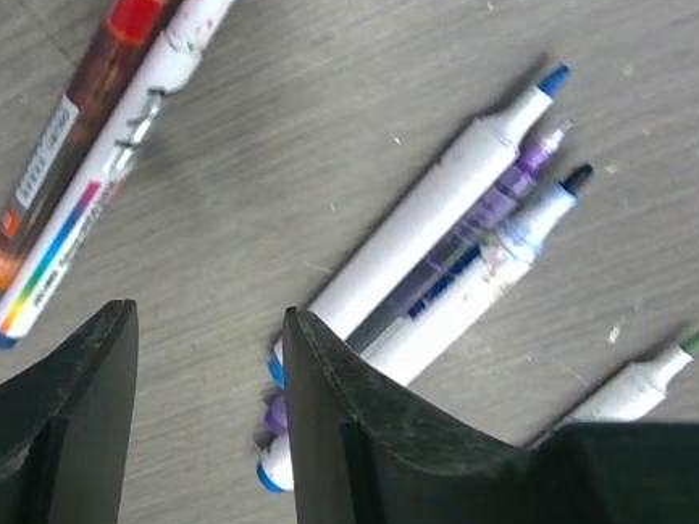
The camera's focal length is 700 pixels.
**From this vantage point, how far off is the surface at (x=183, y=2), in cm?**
13.7

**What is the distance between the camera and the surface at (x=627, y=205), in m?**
0.197

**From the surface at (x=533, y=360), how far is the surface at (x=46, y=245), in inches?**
5.9

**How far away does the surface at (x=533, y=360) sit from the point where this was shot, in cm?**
23.1

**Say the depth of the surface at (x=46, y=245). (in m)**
0.159

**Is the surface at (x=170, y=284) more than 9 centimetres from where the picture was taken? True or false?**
true

